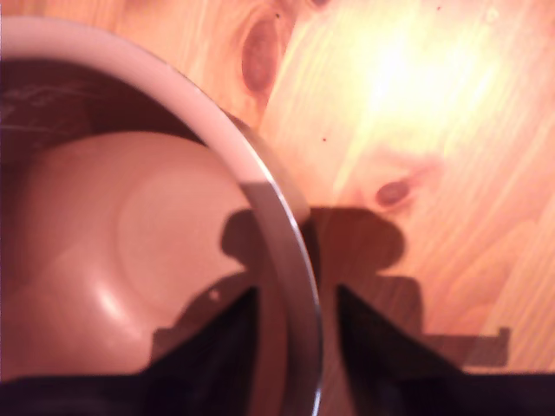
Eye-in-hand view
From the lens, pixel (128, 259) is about 22.4 cm away.
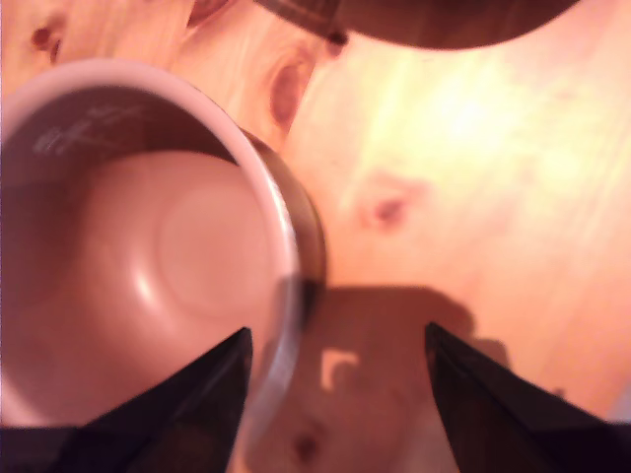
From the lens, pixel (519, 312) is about 25.4 cm away.
